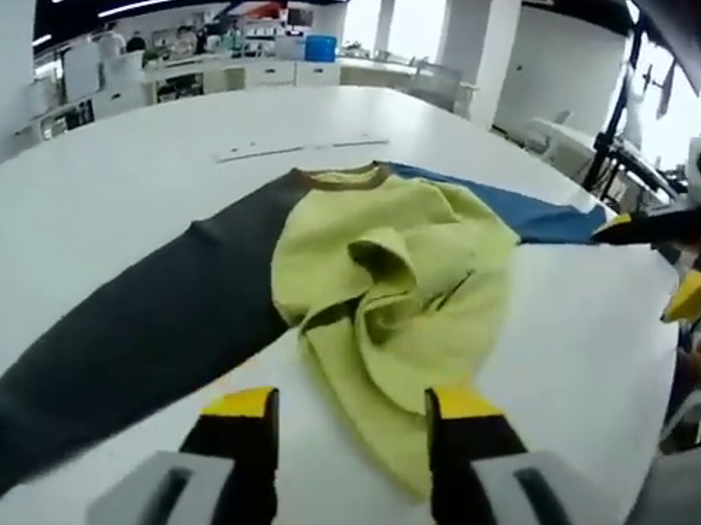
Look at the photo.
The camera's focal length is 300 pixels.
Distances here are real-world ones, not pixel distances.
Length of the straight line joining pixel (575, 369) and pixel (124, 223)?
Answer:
That's roughly 453 mm.
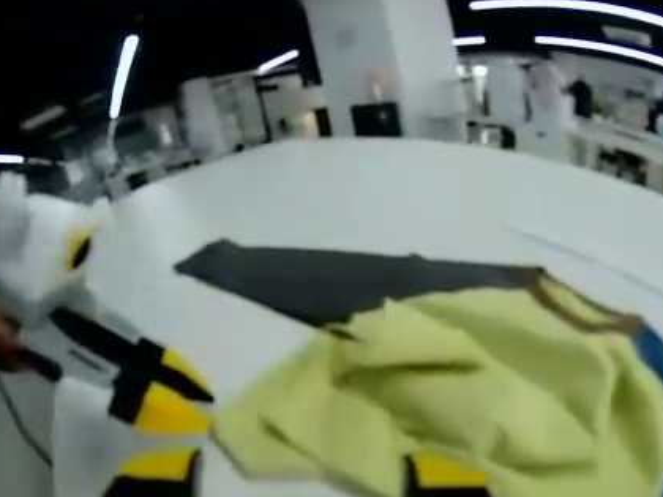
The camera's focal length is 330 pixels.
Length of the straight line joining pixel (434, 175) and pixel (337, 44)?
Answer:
That's roughly 2755 mm.
